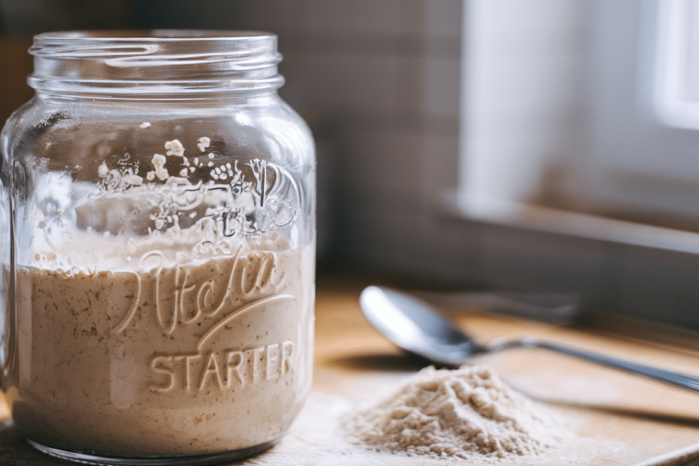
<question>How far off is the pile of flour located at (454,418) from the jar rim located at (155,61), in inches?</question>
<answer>6.1</answer>
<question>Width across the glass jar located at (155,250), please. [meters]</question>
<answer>0.100</answer>
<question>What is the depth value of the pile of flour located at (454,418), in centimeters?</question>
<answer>46.4</answer>
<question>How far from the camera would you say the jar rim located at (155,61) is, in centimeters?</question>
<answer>43.8</answer>
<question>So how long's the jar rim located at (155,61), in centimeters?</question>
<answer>8.0</answer>
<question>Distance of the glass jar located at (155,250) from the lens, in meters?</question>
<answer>0.436</answer>
